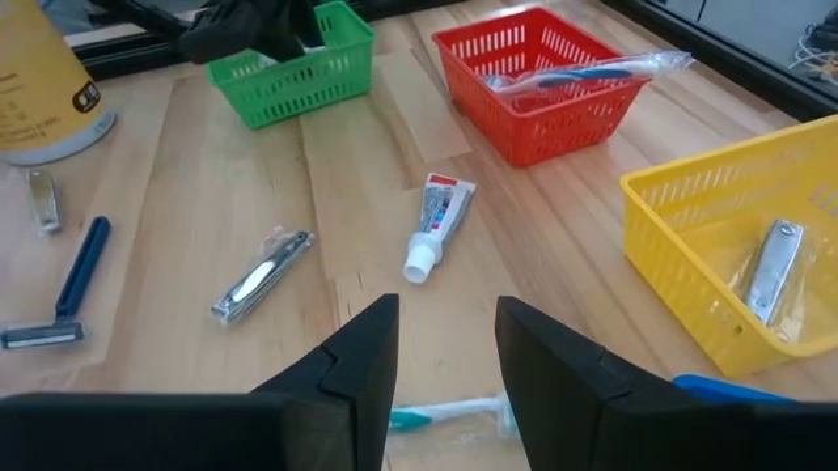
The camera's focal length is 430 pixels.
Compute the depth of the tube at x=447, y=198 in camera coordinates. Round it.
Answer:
The tube at x=447, y=198 sits about 30 cm away.
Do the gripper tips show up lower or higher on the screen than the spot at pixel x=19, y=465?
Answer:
In the photo, the gripper tips appear higher than the spot at pixel x=19, y=465.
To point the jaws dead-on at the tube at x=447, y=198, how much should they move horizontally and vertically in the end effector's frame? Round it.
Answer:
Shift 1 cm right and 2 cm down.
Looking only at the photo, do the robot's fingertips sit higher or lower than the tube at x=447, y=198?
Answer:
In the photo, the robot's fingertips appear lower than the tube at x=447, y=198.
